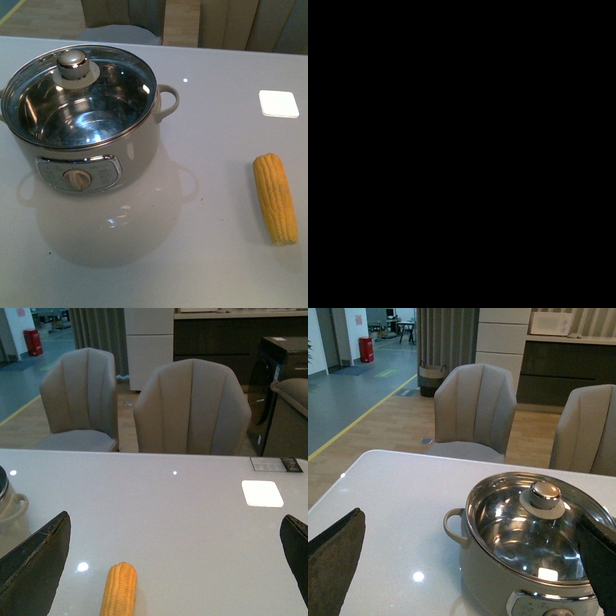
What direction, left or right, puts the gripper in line with the pot located at [499, 590]? Answer in a sentence. Answer: I'd say right.
What's the approach distance from the fingertips to the lid knob located at [544, 493] (cm)? A rough figure will do. Answer in a sentence. Answer: The lid knob located at [544, 493] is 23 centimeters ahead.
Left or right: which way must the jaws travel to line up with the lid knob located at [544, 493]? Tell me briefly. Answer: Confirmed: right.
In this wrist-cam shot, should you move up or down to point straight at the pot located at [499, 590]? Answer in a sentence. Answer: Move down in the image.
Along the gripper's pointing direction, would the pot located at [499, 590] lie beyond a 6 centimeters advance? Reply YES or NO. Answer: YES
